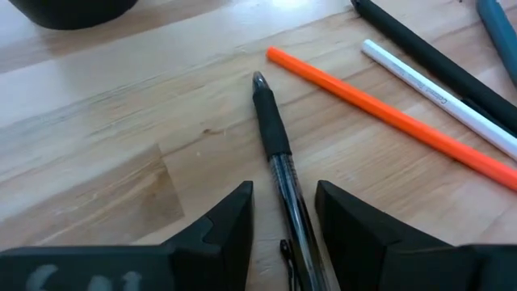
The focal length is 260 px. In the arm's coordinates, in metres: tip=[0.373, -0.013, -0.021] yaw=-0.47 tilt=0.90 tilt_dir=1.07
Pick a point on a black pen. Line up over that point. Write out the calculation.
Black pen: at (275, 145)
Going straight down, the gripper lands at: (285, 193)
Offset right in the picture ≈ -0.005 m
Offset up in the picture ≈ 0.018 m
Picture right, in the arm's axes = (cos(yaw), sin(yaw)) = (cos(-0.47), sin(-0.47)) = (0.892, -0.453)
Picture up, in the arm's axes = (-sin(yaw), cos(yaw)) = (0.453, 0.892)
Move = offset right × picture right + offset up × picture up = -0.005 × (0.892, -0.453) + 0.018 × (0.453, 0.892) = (0.004, 0.018) m
Goal = tip + move = (0.373, -0.013) + (0.004, 0.018) = (0.377, 0.005) m
Distance to move = √(0.004² + 0.018²) = 0.018 m
Lined up before moving (within 0.02 m)? 0.018 < 0.02, so yes
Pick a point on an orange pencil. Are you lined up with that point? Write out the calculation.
Orange pencil: at (388, 117)
Going straight down, the gripper lands at: (285, 193)
Offset right in the picture ≈ 0.049 m
Offset up in the picture ≈ 0.035 m
Picture right, in the arm's axes = (cos(yaw), sin(yaw)) = (cos(-0.47), sin(-0.47)) = (0.892, -0.453)
Picture up, in the arm's axes = (-sin(yaw), cos(yaw)) = (0.453, 0.892)
Move = offset right × picture right + offset up × picture up = 0.049 × (0.892, -0.453) + 0.035 × (0.453, 0.892) = (0.060, 0.009) m
Goal = tip + move = (0.373, -0.013) + (0.060, 0.009) = (0.433, -0.004) m
Distance to move = √(0.060² + 0.009²) = 0.061 m
Lined up (within 0.02 m)? 0.061 ≥ 0.02, so no
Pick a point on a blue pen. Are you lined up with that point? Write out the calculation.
Blue pen: at (501, 33)
Going straight down, the gripper lands at: (285, 193)
Offset right in the picture ≈ 0.128 m
Offset up in the picture ≈ 0.094 m
Picture right, in the arm's axes = (cos(yaw), sin(yaw)) = (cos(-0.47), sin(-0.47)) = (0.892, -0.453)
Picture up, in the arm's axes = (-sin(yaw), cos(yaw)) = (0.453, 0.892)
Move = offset right × picture right + offset up × picture up = 0.128 × (0.892, -0.453) + 0.094 × (0.453, 0.892) = (0.157, 0.026) m
Goal = tip + move = (0.373, -0.013) + (0.157, 0.026) = (0.530, 0.013) m
Distance to move = √(0.157² + 0.026²) = 0.159 m
Lined up (within 0.02 m)? 0.159 ≥ 0.02, so no
